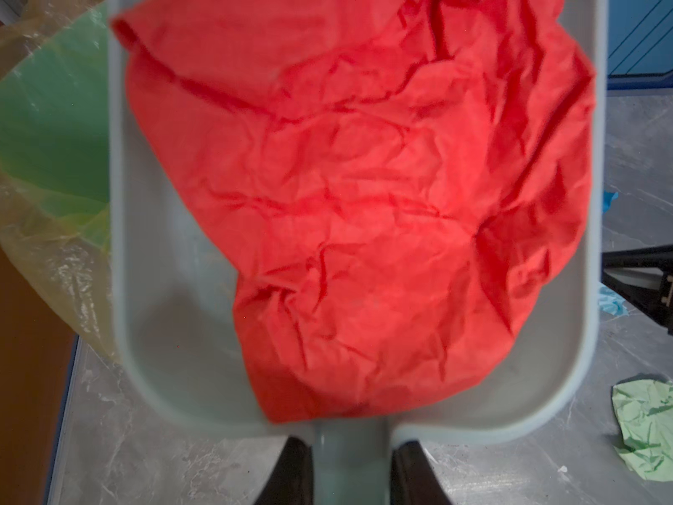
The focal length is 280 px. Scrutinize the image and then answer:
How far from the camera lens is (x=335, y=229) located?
0.08 metres

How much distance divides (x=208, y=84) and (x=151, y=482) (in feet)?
1.55

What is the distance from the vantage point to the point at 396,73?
0.07 meters

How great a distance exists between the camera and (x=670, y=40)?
19.13 inches

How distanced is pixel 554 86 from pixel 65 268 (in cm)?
25.2

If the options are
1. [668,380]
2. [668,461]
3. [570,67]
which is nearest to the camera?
[570,67]

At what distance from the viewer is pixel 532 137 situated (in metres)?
0.07

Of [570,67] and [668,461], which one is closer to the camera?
[570,67]

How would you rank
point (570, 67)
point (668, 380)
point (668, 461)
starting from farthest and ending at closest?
point (668, 380) > point (668, 461) > point (570, 67)

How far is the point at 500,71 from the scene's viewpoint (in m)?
0.07

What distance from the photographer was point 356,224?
0.08m

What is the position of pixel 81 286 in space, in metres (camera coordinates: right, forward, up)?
(-0.159, 0.186, -0.020)

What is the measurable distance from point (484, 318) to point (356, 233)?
0.136 ft

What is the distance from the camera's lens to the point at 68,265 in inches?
7.21

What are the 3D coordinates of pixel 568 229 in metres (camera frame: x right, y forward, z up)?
(0.057, 0.066, 0.005)

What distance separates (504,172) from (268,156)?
6.2 centimetres

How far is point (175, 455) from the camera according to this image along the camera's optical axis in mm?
380

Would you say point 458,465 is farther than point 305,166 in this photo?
Yes

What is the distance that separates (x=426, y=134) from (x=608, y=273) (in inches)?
13.78

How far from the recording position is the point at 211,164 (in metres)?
0.08

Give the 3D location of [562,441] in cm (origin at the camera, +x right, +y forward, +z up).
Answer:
(31.2, 37.5, -24.2)

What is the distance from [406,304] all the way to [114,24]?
99mm

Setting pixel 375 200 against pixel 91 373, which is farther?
pixel 91 373
